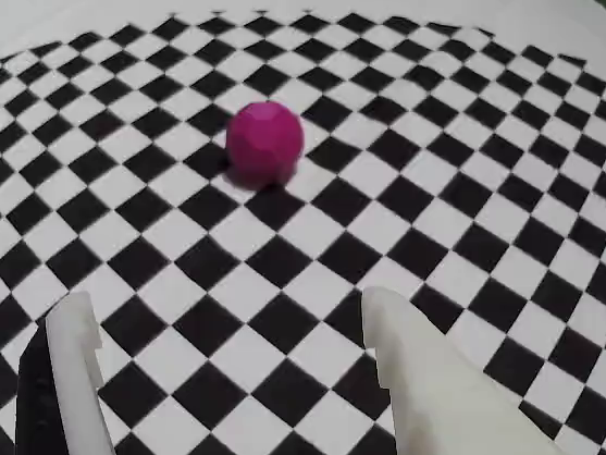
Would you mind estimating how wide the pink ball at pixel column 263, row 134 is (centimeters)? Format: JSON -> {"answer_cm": 3.2}
